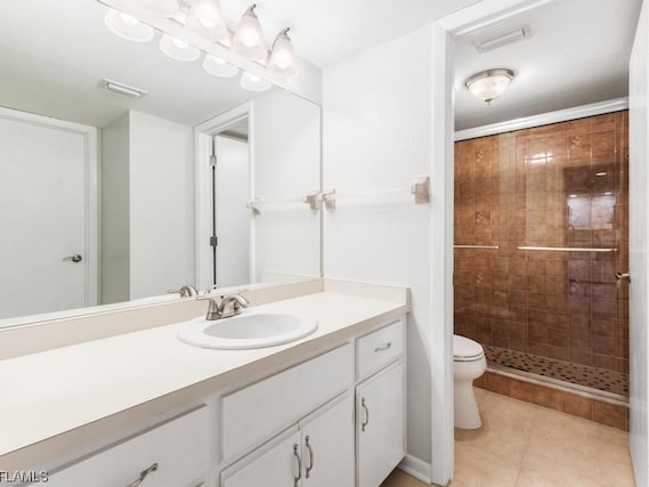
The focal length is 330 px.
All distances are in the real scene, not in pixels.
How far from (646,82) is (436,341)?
4.15ft

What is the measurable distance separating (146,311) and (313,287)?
2.79 feet

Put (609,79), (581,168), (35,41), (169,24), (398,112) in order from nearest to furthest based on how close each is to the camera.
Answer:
1. (35,41)
2. (169,24)
3. (398,112)
4. (609,79)
5. (581,168)

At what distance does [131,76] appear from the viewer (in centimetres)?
122

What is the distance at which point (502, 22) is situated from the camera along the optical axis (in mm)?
1331

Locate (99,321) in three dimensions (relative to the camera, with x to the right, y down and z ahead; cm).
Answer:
(-72, 25, 109)

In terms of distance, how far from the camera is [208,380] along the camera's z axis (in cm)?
77

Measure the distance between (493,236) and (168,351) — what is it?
8.49ft

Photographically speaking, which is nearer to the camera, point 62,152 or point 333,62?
point 62,152

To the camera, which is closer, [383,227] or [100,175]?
[100,175]

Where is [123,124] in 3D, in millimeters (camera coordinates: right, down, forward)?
(-715, -424, 1197)

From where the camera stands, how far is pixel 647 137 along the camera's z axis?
43.0 inches

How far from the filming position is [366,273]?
170 centimetres

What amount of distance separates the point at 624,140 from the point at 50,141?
306 cm

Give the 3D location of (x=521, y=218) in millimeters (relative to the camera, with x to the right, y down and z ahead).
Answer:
(1584, -201, 2545)

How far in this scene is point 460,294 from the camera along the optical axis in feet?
9.47

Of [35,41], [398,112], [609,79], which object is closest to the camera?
[35,41]

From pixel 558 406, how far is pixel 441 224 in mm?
1676

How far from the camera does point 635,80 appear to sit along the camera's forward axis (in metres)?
1.36

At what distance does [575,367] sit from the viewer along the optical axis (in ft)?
7.43

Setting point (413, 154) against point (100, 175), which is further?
point (413, 154)

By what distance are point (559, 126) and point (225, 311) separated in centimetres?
263

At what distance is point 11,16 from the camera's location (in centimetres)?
101
